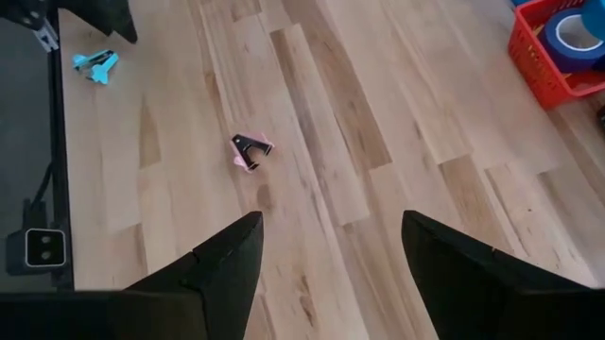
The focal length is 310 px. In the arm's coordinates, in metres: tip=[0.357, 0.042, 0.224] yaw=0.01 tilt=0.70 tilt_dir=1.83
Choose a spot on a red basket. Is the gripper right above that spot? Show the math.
Red basket: at (558, 88)
Spot straight below the gripper: (362, 254)
Offset right in the picture: about 0.200 m
Offset up in the picture: about 0.152 m
Picture right, in the arm's axes = (cos(yaw), sin(yaw)) = (cos(0.01), sin(0.01)) = (1.000, 0.010)
Picture up, in the arm's axes = (-sin(yaw), cos(yaw)) = (-0.010, 1.000)
Move = offset right * picture right + offset up * picture up = 0.200 * (1.000, 0.010) + 0.152 * (-0.010, 1.000) = (0.198, 0.154) m
New position = tip + move = (0.357, 0.042) + (0.198, 0.154) = (0.555, 0.196) m
Length of the move = sqrt(0.198^2 + 0.154^2) = 0.251 m
Lined up (within 0.02 m)? 0.251 >= 0.02, so no
